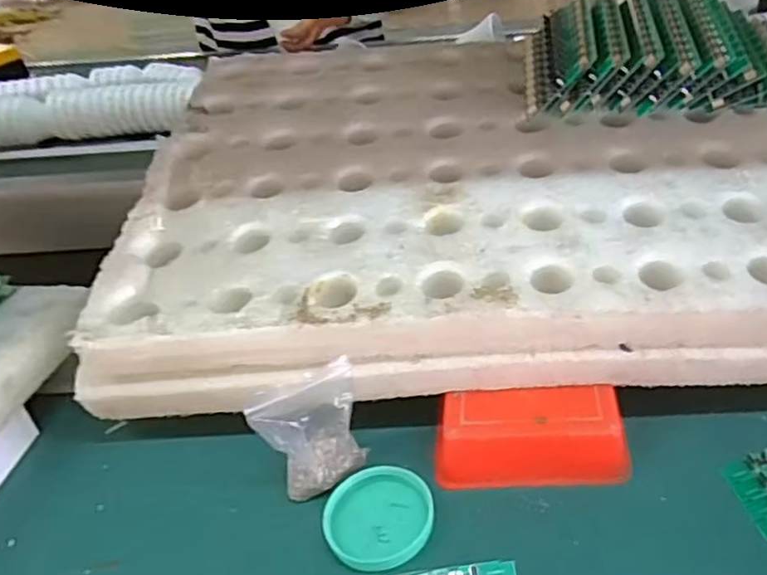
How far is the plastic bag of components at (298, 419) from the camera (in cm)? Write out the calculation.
Opposite edges: (247, 424), (352, 371)
Real size ≈ 7.6 cm
Size in pixels = sqrt((352 - 247)^2 + (424 - 371)^2) = 118 px
Focal length ≈ 640 px
Depth = focal length * real size / size in pixels = 640 * 7.6 / 118 = 41.2 cm
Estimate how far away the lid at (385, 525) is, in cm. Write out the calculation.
Opposite edges: (321, 519), (435, 519)
Real size ≈ 7.2 cm
Size in pixels = 435 - 321 = 114 px
Depth = focal length * real size / size in pixels = 640 * 7.2 / 114 = 40.4 cm
